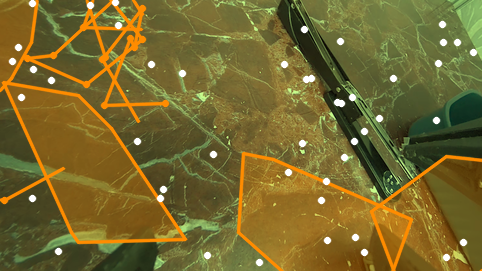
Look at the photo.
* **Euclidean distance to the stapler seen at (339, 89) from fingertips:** 22.3 cm.
